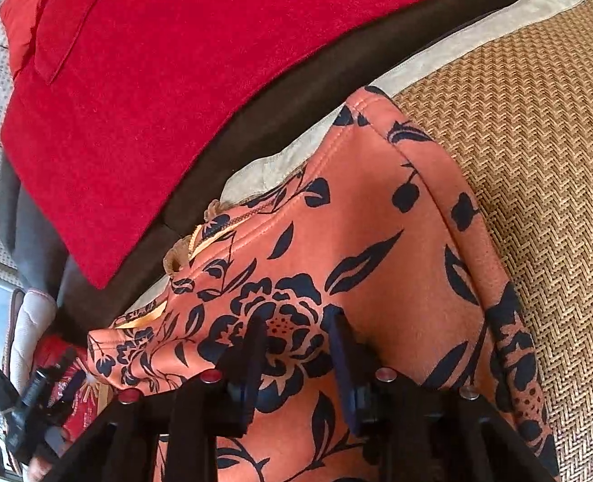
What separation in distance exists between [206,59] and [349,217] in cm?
24.7

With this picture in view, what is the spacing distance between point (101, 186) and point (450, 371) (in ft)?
1.461

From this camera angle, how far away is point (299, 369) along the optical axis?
0.116 m

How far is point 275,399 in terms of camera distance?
0.111 metres

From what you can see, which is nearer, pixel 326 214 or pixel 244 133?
pixel 326 214

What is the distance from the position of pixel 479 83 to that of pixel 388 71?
9.9 cm

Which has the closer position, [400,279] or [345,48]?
[400,279]

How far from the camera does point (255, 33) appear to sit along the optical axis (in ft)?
0.729

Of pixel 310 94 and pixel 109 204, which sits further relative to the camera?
pixel 109 204

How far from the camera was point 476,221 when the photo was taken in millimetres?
97

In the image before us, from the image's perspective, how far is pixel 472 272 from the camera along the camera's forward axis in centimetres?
9.3

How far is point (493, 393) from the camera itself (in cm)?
7.5

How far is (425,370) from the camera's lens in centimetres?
8.2

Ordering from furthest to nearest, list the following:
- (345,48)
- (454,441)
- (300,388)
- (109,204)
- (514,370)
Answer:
1. (109,204)
2. (345,48)
3. (300,388)
4. (514,370)
5. (454,441)

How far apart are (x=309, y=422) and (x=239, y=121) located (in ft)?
0.929

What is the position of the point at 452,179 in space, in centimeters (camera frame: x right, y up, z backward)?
(6.9, 2.7, -10.7)

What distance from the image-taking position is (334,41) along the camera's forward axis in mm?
218

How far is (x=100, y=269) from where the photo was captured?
0.429m

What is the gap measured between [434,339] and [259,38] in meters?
0.290

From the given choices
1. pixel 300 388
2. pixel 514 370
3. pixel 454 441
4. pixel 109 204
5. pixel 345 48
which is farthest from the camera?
pixel 109 204

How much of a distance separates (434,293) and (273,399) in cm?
8.3

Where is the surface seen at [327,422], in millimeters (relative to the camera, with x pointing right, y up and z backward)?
(12, -71, -93)

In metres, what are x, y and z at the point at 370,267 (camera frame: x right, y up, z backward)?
(0.031, -0.011, -0.114)
